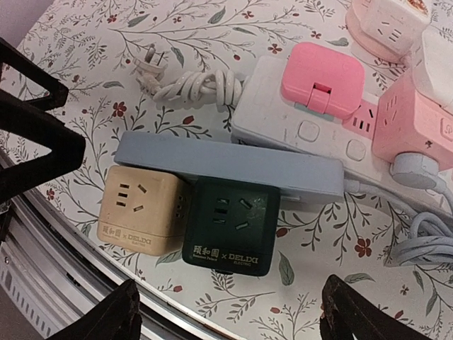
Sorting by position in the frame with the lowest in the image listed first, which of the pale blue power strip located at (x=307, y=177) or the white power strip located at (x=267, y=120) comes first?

the pale blue power strip

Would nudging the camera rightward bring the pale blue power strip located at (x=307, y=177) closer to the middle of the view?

yes

